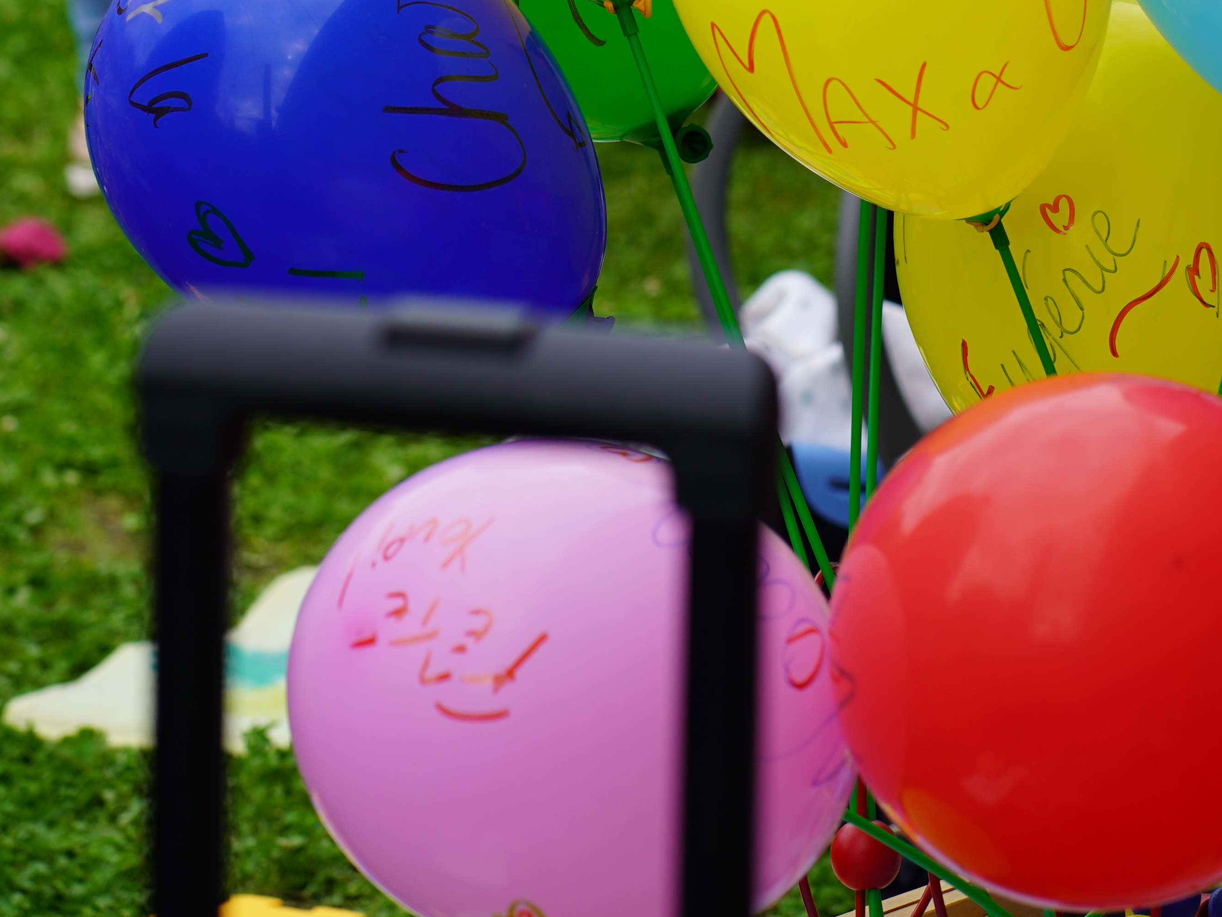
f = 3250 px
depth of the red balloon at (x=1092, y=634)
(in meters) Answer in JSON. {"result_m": 1.39}
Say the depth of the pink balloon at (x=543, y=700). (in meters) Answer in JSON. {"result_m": 1.42}
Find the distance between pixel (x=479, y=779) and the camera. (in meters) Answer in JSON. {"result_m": 1.42}
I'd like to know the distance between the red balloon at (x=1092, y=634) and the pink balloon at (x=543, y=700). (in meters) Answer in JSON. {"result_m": 0.24}
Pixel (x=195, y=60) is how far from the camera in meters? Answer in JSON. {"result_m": 1.64}
